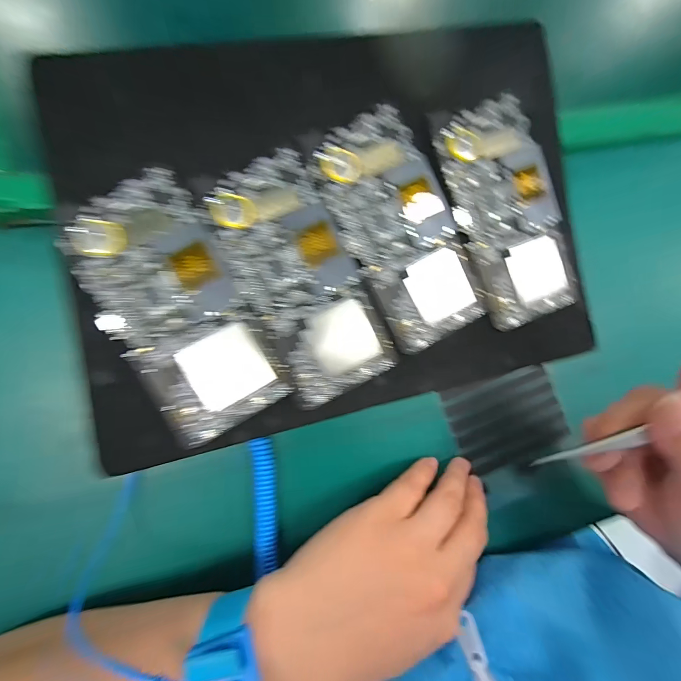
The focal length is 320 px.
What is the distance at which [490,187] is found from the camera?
229 millimetres

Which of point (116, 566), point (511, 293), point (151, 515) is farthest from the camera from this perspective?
point (511, 293)

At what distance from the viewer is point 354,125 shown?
20.8 cm

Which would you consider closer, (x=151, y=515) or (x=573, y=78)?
(x=151, y=515)

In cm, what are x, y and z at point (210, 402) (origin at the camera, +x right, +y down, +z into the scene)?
(-7.5, 3.6, 18.6)

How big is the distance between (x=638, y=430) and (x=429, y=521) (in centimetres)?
11.5

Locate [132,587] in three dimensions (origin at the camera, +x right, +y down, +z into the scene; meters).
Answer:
(-0.116, 0.137, 0.179)

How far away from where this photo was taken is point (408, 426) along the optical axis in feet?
0.81

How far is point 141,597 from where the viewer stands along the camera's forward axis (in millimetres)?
183

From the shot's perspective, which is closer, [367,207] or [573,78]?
[367,207]

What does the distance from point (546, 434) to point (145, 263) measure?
0.993ft

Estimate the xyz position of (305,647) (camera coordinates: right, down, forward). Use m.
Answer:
(-0.015, 0.135, 0.141)

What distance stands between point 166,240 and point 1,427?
87.1 cm

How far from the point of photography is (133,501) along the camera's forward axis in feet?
0.66

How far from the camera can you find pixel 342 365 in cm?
21.0

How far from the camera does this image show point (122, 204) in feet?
0.61

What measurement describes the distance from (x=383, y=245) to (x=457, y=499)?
0.17 meters

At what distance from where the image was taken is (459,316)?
231 mm

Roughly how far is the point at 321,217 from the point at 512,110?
0.524 ft

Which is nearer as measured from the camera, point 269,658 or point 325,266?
point 269,658

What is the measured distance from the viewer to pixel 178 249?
0.623 feet

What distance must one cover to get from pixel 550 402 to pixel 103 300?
31.3cm

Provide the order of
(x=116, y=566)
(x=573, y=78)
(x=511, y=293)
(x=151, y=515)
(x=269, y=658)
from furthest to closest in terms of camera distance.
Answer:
1. (x=573, y=78)
2. (x=511, y=293)
3. (x=151, y=515)
4. (x=116, y=566)
5. (x=269, y=658)
